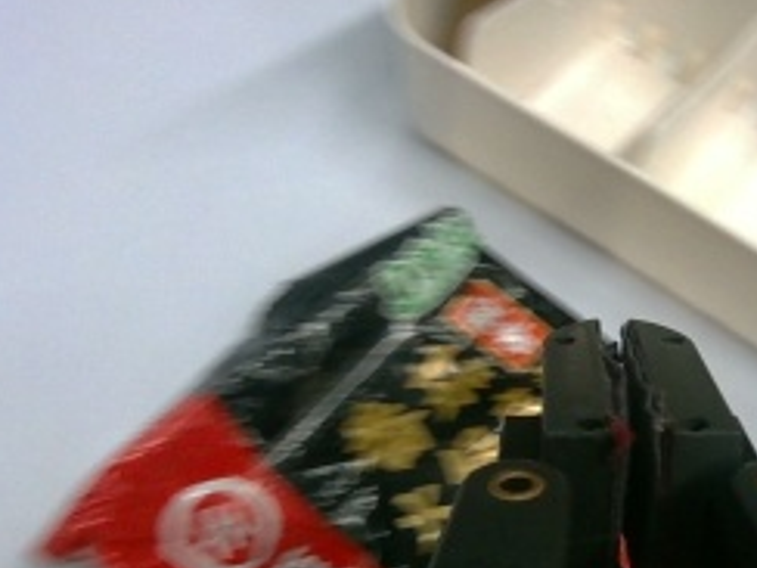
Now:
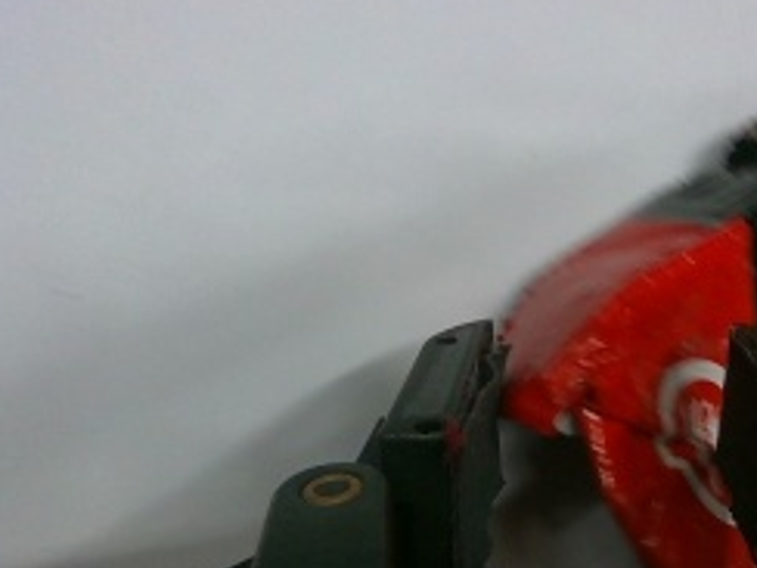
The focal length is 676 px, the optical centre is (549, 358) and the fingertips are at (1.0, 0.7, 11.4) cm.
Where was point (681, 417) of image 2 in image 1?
[196, 521]
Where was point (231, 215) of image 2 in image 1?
out of view
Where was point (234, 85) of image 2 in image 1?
out of view
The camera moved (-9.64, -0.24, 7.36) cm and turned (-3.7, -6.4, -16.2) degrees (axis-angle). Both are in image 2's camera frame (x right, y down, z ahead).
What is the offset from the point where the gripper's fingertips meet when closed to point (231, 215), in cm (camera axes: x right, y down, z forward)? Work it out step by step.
Same point in image 1: out of view, so can't triangulate
Depth by eye ≈ 12.4 cm
Right of the camera = (x - centre x) × depth / focal length = (231 - 549) × 12.4 / 676 = -5.8 cm
Down from the camera = (y - centre y) × depth / focal length = (215 - 358) × 12.4 / 676 = -2.6 cm
Offset = (right, down, depth) - fingertips = (-5.8, -2.6, 12.4) - (1.0, 0.7, 11.4) = (-6.8, -3.3, 1.0) cm
If I closed now, would that point be between the fingertips? no
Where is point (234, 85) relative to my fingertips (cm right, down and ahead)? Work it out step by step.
Same point in image 1: out of view, so can't triangulate
Depth by eye ≈ 13.5 cm
Right of the camera = (x - centre x) × depth / focal length = (234 - 549) × 13.5 / 676 = -6.3 cm
Down from the camera = (y - centre y) × depth / focal length = (85 - 358) × 13.5 / 676 = -5.5 cm
Offset = (right, down, depth) - fingertips = (-6.3, -5.5, 13.5) - (1.0, 0.7, 11.4) = (-7.3, -6.2, 2.1) cm
If I closed now, would that point be between the fingertips? no
